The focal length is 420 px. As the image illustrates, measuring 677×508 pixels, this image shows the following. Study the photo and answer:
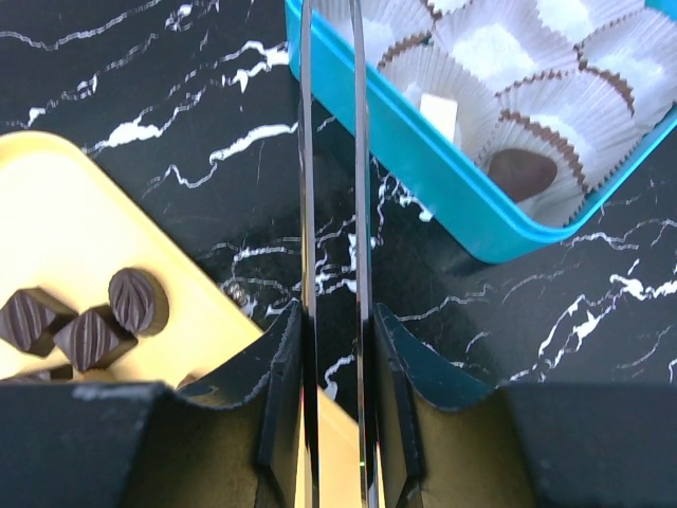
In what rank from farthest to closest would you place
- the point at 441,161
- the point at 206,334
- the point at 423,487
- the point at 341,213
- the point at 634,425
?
the point at 341,213
the point at 206,334
the point at 441,161
the point at 423,487
the point at 634,425

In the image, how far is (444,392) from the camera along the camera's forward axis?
0.231 feet

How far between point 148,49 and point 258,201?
0.374 feet

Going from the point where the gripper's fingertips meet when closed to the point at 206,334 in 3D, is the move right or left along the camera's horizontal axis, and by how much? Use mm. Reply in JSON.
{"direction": "left", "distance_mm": 67}

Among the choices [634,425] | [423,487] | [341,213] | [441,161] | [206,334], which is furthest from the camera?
[341,213]

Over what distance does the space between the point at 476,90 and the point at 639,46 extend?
122mm

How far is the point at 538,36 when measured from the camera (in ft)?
0.782

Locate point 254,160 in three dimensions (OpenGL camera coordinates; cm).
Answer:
(-5.0, 5.5, -23.2)

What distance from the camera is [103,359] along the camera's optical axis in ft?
0.630

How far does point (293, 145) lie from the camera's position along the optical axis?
0.236 meters

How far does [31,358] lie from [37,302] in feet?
0.100

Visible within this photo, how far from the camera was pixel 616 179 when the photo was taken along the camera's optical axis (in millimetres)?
190

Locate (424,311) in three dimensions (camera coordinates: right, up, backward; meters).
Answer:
(0.044, -0.029, -0.224)

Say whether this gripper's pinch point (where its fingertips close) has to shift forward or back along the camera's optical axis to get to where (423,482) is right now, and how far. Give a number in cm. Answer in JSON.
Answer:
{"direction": "back", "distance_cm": 8.5}

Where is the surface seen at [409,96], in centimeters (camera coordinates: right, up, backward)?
(3.8, 9.1, -23.2)

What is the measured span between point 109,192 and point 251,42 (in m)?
0.120

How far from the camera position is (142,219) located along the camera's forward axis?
207 mm

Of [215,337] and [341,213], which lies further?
[341,213]

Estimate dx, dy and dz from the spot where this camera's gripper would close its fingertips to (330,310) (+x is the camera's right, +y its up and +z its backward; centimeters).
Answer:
(-0.5, -0.8, -7.1)

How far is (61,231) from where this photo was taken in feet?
0.695

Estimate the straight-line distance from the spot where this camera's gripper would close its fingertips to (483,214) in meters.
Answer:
0.090

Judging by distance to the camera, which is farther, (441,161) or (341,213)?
(341,213)

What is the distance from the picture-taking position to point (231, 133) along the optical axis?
0.234 metres

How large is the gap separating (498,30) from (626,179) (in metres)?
0.119

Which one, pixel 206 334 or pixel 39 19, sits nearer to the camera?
pixel 206 334

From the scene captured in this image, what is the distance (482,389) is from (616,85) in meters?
0.232

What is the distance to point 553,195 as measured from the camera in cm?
21.5
